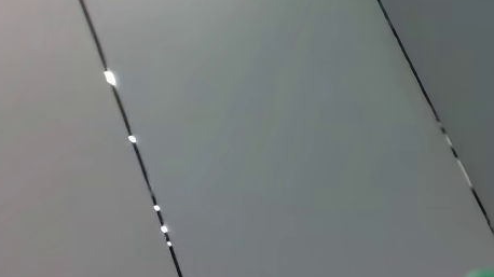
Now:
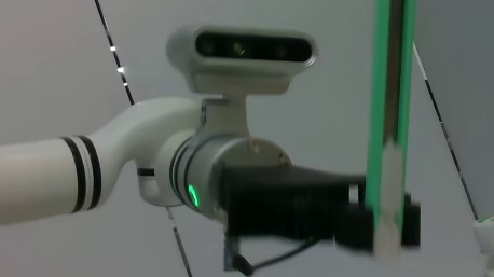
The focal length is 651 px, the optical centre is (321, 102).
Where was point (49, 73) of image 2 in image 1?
[90, 239]
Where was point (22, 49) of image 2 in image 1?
[63, 215]
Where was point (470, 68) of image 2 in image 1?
out of view
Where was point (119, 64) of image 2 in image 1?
[162, 222]
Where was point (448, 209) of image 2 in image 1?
out of view
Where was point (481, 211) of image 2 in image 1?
out of view
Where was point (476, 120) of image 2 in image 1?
out of view
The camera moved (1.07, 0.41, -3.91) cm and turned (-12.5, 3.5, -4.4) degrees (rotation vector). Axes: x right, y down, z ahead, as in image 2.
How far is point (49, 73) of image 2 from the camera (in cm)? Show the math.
Same point in image 1: (90, 239)
Lens distortion: small
Corrected for the turn = (90, 239) rotated by (12.5, -3.5, 4.4) degrees = (44, 77)
Shift in x = 44 - 49 = -5 px, too small to triangulate
Depth ≈ 81.1 cm
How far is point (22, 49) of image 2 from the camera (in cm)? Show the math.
Same point in image 1: (63, 215)
Lens distortion: small
Corrected for the turn = (63, 215) rotated by (12.5, -3.5, 4.4) degrees = (16, 51)
Shift in x = 16 - 22 = -6 px, too small to triangulate
Depth ≈ 80.6 cm
